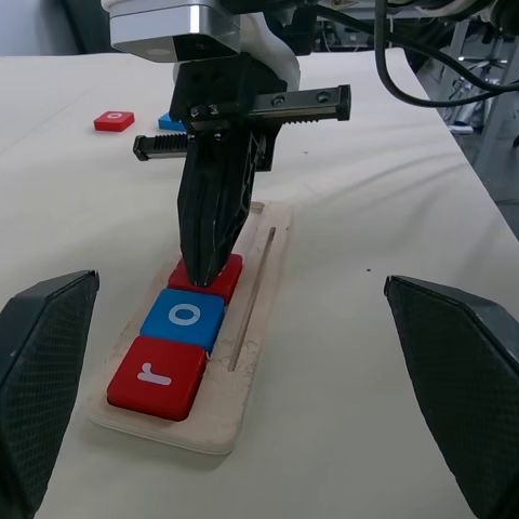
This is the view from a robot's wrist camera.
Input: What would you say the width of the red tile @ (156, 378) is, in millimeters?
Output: 30 millimeters or so.
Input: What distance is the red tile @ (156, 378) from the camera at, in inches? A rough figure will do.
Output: Around 6 inches.
